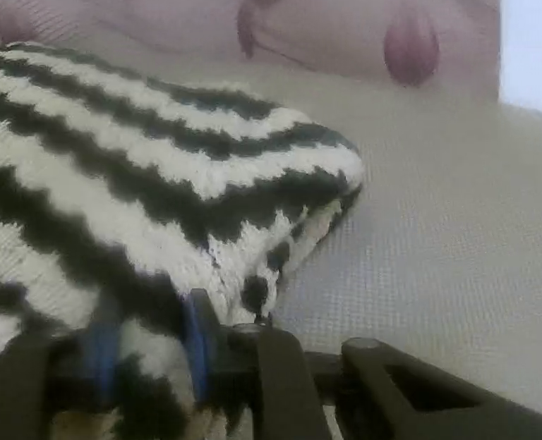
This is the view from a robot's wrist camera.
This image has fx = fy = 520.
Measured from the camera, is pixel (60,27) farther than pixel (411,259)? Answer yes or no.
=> yes
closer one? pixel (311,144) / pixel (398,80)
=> pixel (311,144)
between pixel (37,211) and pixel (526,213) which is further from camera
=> pixel (526,213)
